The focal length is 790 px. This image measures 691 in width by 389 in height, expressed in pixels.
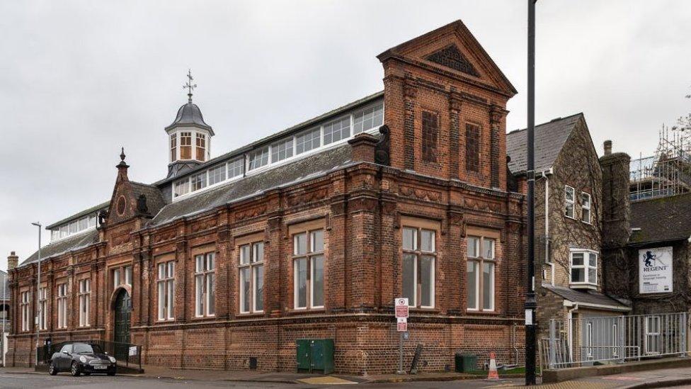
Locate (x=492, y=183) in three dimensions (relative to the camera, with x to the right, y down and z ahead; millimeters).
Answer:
(5508, -398, 29609)

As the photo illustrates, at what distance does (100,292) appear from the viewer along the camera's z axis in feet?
139

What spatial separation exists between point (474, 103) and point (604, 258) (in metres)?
12.2

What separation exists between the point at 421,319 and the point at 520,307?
538 cm

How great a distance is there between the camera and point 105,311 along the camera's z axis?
41938mm

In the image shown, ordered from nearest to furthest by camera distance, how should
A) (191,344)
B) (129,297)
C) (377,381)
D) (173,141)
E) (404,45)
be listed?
1. (377,381)
2. (404,45)
3. (191,344)
4. (129,297)
5. (173,141)

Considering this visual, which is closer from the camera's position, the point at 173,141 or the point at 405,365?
the point at 405,365

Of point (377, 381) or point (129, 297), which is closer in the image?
point (377, 381)

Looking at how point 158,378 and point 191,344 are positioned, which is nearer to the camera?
point 158,378

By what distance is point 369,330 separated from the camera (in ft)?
80.3

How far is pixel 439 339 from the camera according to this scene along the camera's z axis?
26.6m

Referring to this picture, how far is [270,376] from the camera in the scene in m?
25.1

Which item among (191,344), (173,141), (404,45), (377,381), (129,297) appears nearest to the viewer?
(377,381)

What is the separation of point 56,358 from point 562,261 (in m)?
21.6

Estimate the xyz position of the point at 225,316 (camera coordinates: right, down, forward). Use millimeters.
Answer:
(-4744, 4814, 31219)

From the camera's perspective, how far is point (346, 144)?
94.7 feet

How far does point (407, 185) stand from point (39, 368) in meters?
22.7

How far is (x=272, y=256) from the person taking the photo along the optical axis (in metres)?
28.7

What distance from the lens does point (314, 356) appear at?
82.8 feet

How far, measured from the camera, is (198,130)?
48.7 metres

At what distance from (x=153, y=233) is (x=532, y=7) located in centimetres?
2412

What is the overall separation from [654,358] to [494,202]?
7.80 m

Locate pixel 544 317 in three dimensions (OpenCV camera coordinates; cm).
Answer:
(820, 509, 3262)
